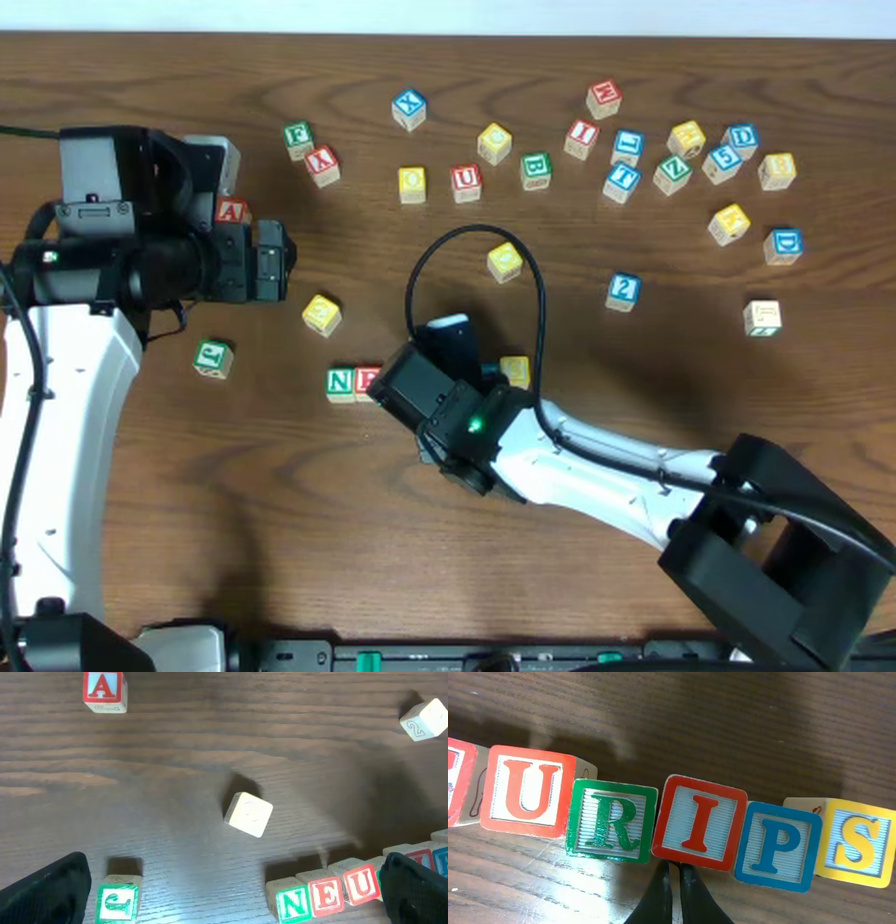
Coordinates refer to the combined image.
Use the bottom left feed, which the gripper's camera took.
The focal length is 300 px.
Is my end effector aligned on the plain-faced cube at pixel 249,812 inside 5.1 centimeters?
No.
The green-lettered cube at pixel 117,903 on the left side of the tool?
Yes.
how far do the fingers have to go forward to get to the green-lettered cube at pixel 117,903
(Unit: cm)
8.8 centimeters.
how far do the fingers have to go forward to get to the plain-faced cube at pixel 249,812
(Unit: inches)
5.6 inches.
